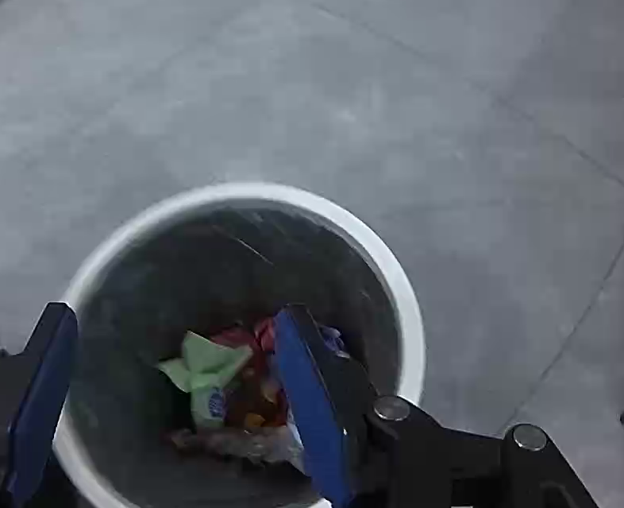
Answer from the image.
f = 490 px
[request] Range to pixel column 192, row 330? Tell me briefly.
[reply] About 444 mm from the camera.
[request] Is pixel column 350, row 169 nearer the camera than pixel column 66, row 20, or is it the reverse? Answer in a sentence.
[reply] Pixel column 350, row 169 is closer to the camera.
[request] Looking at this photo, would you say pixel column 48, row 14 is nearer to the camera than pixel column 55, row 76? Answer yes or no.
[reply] no
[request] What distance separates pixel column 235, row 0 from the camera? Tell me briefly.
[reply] Roughly 915 mm from the viewpoint.
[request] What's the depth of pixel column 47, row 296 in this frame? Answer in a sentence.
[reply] Pixel column 47, row 296 sits about 631 mm away.
